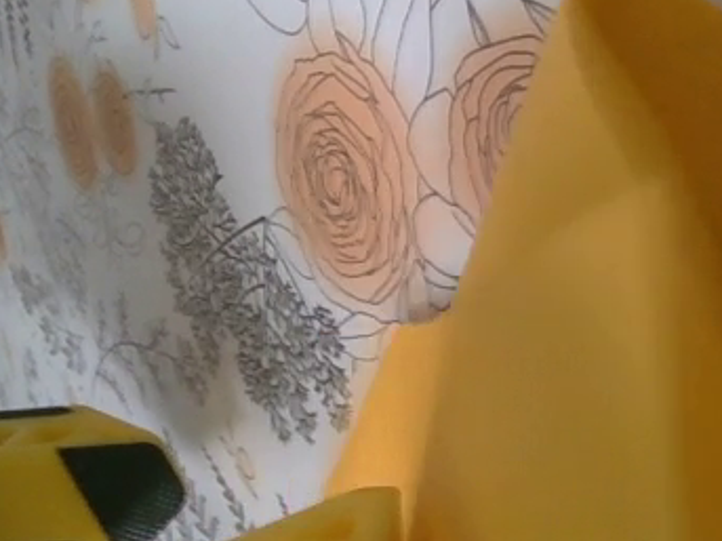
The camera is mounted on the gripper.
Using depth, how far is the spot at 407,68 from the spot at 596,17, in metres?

0.036 metres

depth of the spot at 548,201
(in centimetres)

7.9 centimetres

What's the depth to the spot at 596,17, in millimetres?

72 millimetres

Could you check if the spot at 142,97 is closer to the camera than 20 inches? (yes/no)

yes

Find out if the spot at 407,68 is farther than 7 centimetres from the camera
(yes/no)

yes

